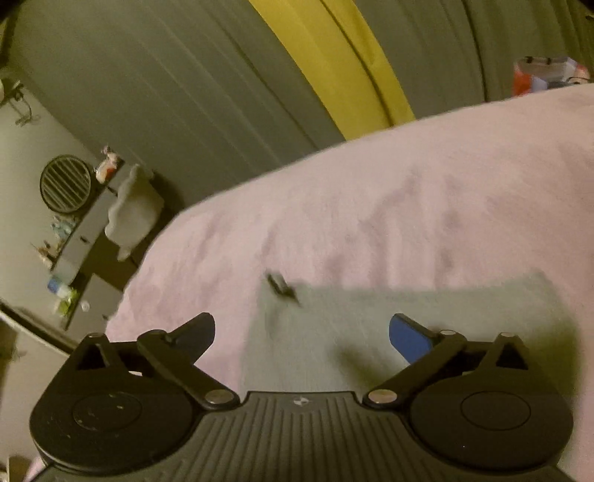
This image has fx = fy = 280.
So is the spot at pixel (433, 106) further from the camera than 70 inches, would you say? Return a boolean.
False
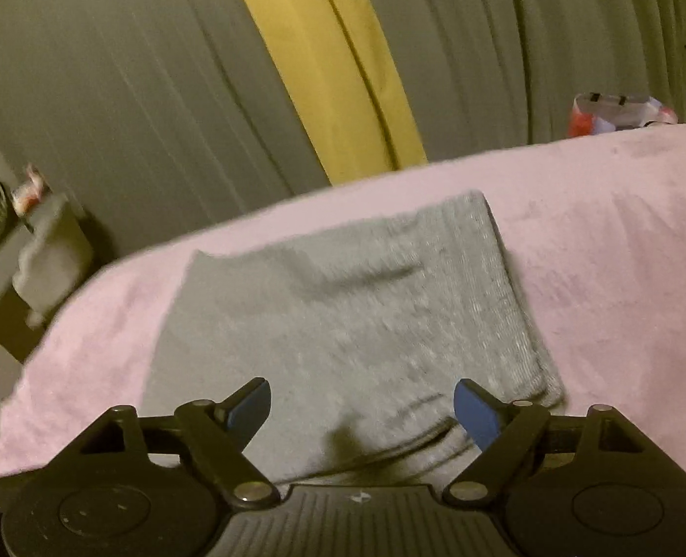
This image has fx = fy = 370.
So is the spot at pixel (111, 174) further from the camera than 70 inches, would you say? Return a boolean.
False
